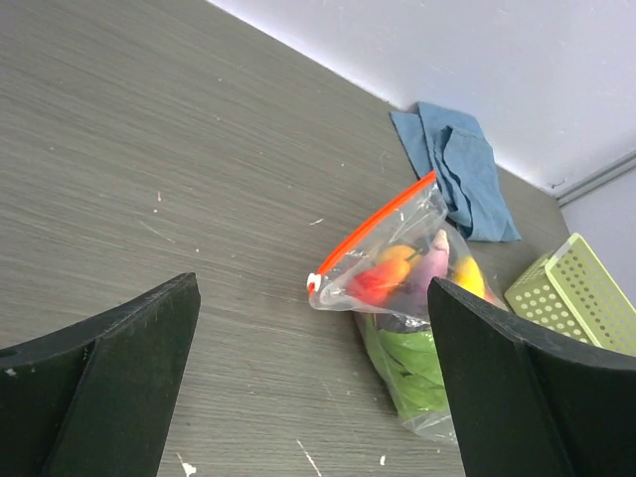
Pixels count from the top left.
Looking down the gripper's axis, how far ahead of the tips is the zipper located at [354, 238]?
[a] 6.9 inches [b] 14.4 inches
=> [a] 6.9 inches
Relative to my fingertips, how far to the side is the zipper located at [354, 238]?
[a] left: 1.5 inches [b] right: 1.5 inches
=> [b] right: 1.5 inches
